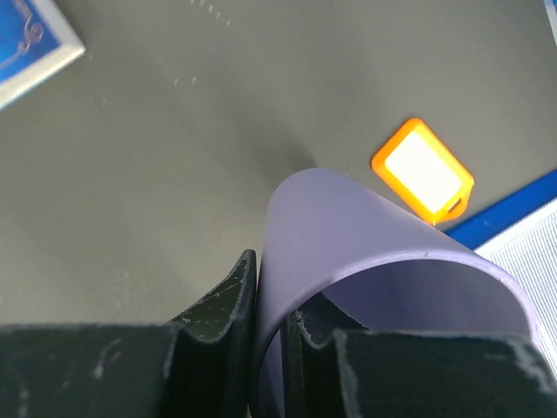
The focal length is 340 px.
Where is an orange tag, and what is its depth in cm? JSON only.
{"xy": [416, 165], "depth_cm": 25.8}
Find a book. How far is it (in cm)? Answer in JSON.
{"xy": [39, 43], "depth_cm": 19.4}
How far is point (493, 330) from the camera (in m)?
0.110
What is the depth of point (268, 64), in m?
0.232
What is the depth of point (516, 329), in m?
0.100
